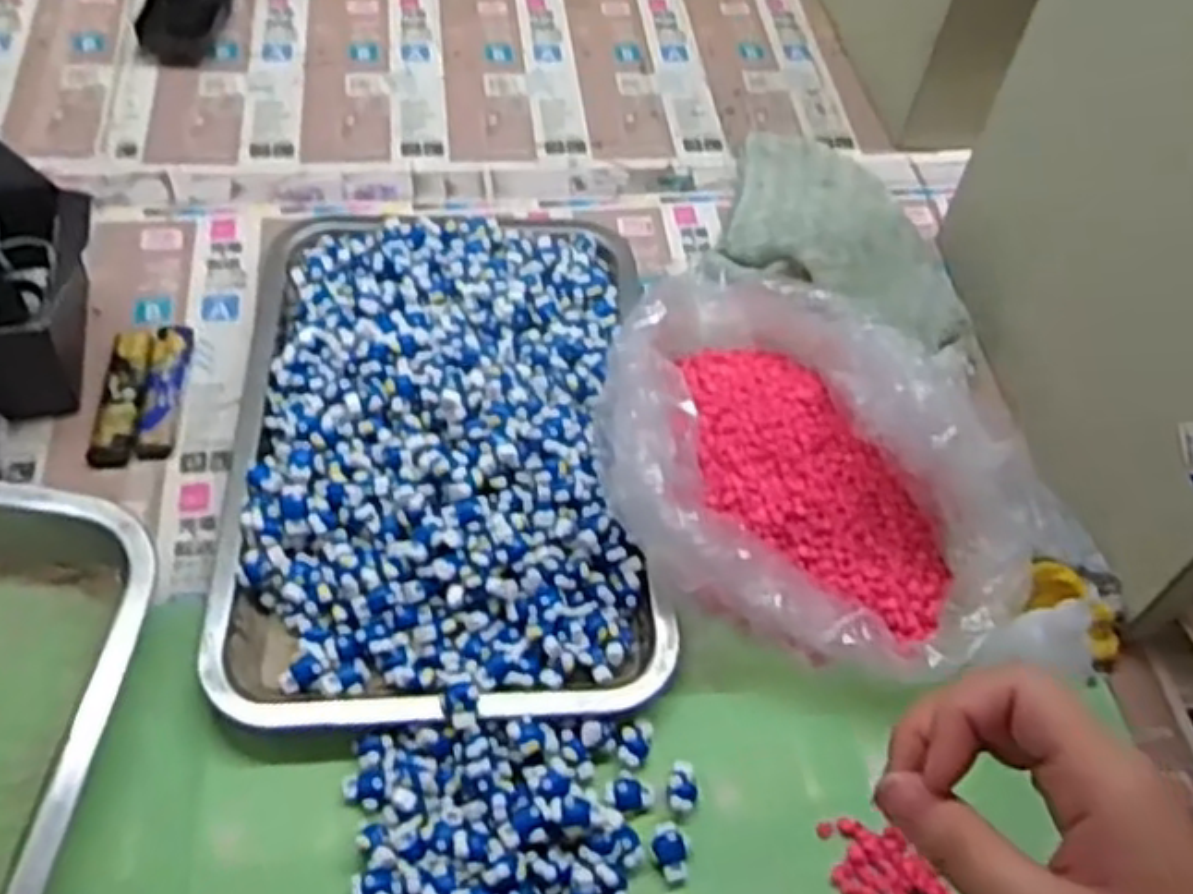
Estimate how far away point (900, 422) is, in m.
0.513
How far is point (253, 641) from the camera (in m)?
0.538
